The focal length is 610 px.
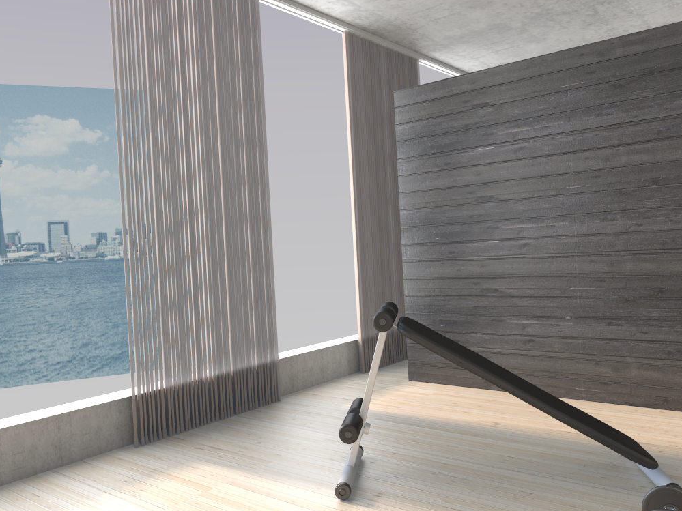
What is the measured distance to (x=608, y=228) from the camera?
356cm

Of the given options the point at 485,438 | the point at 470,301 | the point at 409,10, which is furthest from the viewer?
the point at 409,10

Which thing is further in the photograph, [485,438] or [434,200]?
[434,200]

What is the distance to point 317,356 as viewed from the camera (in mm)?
4512

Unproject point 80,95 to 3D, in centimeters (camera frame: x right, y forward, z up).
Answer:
(-1317, 3060, 807)

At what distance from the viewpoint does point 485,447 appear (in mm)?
2961

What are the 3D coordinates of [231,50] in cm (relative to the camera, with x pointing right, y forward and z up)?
(-70, 385, 131)

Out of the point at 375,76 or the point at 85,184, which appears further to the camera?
the point at 85,184

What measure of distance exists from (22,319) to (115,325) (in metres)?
4.29

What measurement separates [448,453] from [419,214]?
6.31ft

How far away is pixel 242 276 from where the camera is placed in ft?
12.7

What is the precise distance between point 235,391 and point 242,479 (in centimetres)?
112

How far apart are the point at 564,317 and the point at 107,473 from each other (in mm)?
2721

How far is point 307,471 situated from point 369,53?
3.54 meters

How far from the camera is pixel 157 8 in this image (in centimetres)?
344

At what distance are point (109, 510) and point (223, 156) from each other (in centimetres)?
212

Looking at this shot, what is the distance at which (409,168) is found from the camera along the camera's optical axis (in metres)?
4.40

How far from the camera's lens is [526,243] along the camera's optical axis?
388 centimetres

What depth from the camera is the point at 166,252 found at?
3450 mm

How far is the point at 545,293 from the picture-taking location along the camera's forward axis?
12.5 ft

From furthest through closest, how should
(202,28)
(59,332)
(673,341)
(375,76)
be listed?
(59,332)
(375,76)
(202,28)
(673,341)

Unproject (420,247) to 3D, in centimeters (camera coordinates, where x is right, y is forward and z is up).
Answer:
(57, 438, 5)

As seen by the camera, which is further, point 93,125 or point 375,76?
point 93,125
